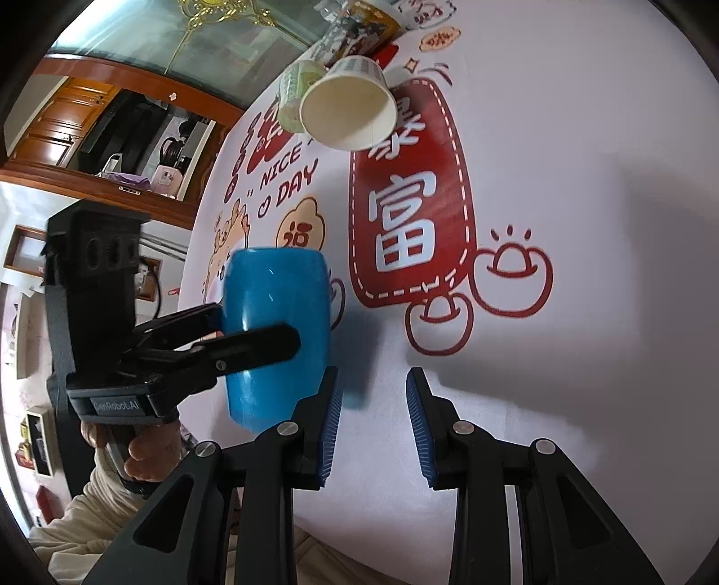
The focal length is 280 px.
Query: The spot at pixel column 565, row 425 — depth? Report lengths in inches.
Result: 3.6
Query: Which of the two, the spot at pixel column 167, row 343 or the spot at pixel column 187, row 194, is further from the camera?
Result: spot at pixel column 187, row 194
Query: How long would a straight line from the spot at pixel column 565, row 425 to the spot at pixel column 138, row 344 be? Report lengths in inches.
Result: 9.5
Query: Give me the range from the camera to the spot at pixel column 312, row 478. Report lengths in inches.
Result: 2.6
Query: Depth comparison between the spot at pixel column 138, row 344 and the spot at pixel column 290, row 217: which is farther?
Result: spot at pixel column 290, row 217
